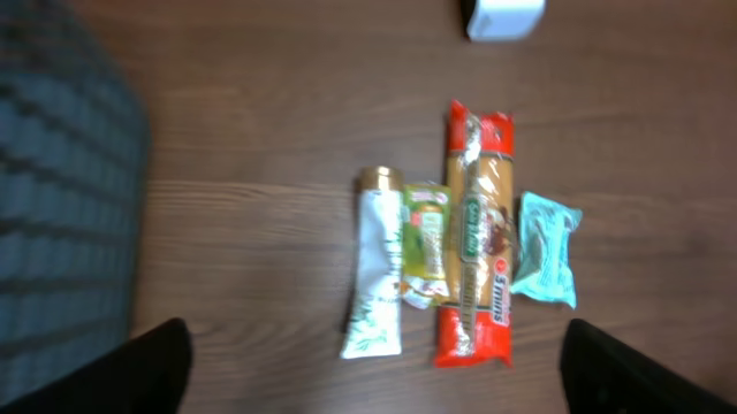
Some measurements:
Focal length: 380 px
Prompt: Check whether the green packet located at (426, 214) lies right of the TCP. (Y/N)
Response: Y

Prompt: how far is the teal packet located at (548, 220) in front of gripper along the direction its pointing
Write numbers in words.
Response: thirty-three centimetres

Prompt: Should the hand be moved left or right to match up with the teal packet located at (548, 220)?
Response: right

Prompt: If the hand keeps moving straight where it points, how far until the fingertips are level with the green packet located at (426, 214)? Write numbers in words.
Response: thirty centimetres

